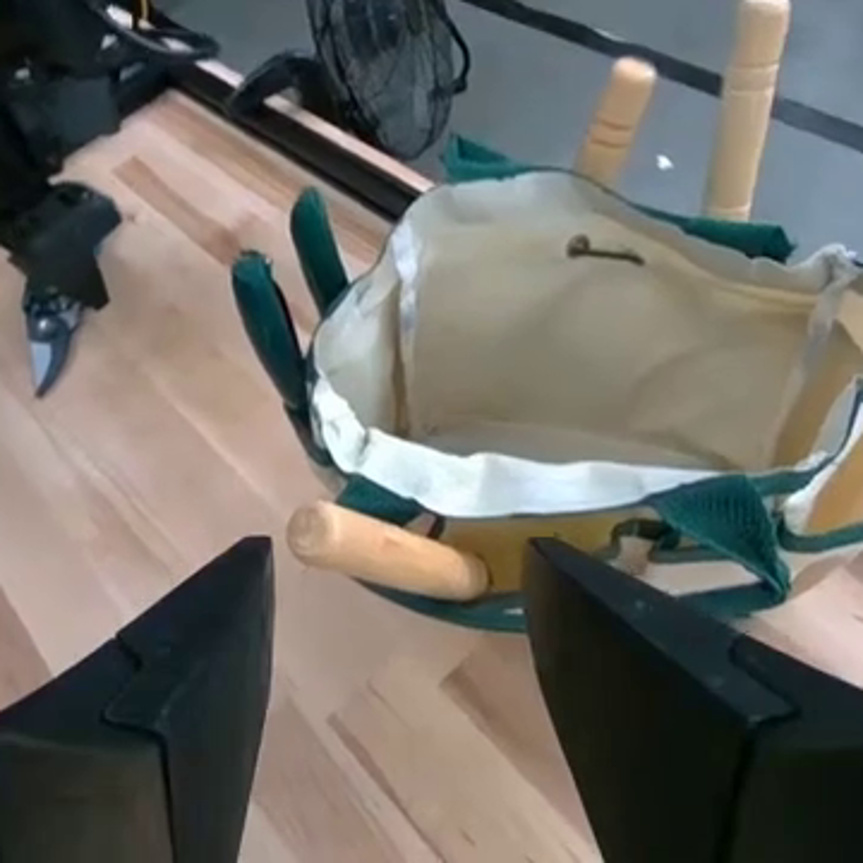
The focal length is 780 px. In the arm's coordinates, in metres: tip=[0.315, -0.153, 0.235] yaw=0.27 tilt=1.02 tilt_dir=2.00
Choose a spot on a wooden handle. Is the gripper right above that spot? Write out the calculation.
Wooden handle: at (341, 540)
Going straight down, the gripper lands at: (528, 849)
Gap right in the picture ≈ -0.028 m
Gap up in the picture ≈ 0.042 m
Picture right, in the arm's axes = (cos(yaw), sin(yaw)) = (cos(0.27), sin(0.27)) = (0.964, 0.267)
Picture up, in the arm's axes = (-sin(yaw), cos(yaw)) = (-0.267, 0.964)
Move = gap right · picture right + gap up · picture up = -0.028 · (0.964, 0.267) + 0.042 · (-0.267, 0.964) = (-0.038, 0.033) m
Goal = tip + move = (0.315, -0.153) + (-0.038, 0.033) = (0.277, -0.120) m
Distance to move = √((-0.038)² + 0.033²) = 0.050 m
Lined up (within 0.02 m)? 0.050 ≥ 0.02, so no
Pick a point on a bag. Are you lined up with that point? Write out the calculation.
Bag: at (598, 382)
Going straight down, the gripper lands at: (528, 849)
Gap right in the picture ≈ 0.060 m
Gap up in the picture ≈ 0.179 m
Picture right, in the arm's axes = (cos(yaw), sin(yaw)) = (cos(0.27), sin(0.27)) = (0.964, 0.267)
Picture up, in the arm's axes = (-sin(yaw), cos(yaw)) = (-0.267, 0.964)
Move = gap right · picture right + gap up · picture up = 0.060 · (0.964, 0.267) + 0.179 · (-0.267, 0.964) = (0.010, 0.189) m
Goal = tip + move = (0.315, -0.153) + (0.010, 0.189) = (0.325, 0.036) m
Distance to move = √(0.010² + 0.189²) = 0.189 m
Lined up (within 0.02 m)? 0.189 ≥ 0.02, so no
